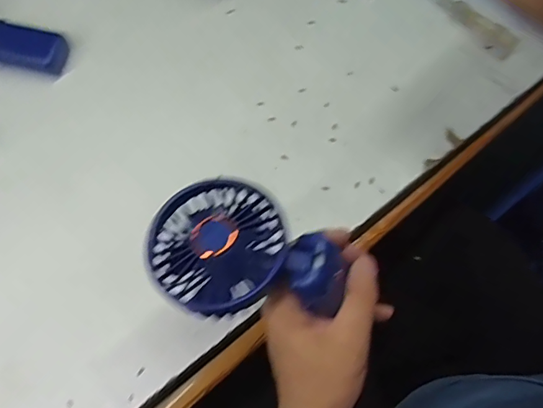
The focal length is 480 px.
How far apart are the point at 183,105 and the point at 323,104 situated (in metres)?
0.140

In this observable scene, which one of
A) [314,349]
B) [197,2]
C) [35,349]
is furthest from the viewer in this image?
[197,2]

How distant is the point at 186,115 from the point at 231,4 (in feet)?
0.468

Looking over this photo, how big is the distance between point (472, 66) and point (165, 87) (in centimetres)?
32.1

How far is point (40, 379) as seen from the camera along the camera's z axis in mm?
411

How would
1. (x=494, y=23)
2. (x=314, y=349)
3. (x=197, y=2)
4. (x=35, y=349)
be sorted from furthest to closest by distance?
(x=197, y=2)
(x=494, y=23)
(x=35, y=349)
(x=314, y=349)

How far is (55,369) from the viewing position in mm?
412

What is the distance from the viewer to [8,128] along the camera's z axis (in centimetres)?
51.2

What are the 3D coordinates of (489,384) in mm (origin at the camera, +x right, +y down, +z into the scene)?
(221, 182, 483)

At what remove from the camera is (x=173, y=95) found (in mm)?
498

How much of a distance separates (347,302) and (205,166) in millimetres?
210

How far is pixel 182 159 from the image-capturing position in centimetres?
46.0

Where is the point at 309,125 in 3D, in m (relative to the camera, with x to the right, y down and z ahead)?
(0.038, -0.077, 0.471)

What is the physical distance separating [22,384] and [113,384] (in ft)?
0.253

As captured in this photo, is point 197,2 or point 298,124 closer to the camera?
point 298,124

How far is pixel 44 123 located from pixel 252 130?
0.738 feet

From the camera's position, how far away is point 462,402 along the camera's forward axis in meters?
0.467

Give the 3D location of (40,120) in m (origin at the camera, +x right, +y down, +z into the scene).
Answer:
(-0.243, -0.087, 0.514)

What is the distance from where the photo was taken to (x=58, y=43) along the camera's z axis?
0.491 m

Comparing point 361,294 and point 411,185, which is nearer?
point 361,294

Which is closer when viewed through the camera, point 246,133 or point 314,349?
point 314,349

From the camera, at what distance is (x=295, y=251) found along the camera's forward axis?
29.9 cm

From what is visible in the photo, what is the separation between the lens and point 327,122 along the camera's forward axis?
0.471 meters
